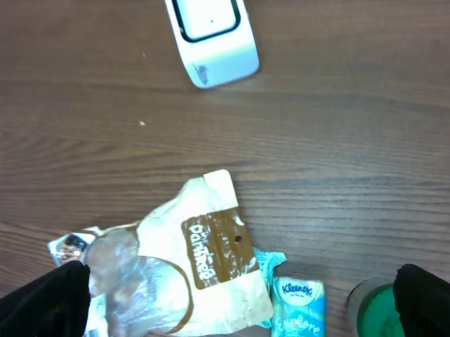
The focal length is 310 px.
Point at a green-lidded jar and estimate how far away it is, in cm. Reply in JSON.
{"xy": [374, 317], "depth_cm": 22.8}
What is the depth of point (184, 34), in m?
0.354
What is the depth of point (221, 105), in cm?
39.8
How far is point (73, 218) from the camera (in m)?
0.382
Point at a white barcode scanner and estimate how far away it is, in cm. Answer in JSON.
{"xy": [209, 21], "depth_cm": 35.1}
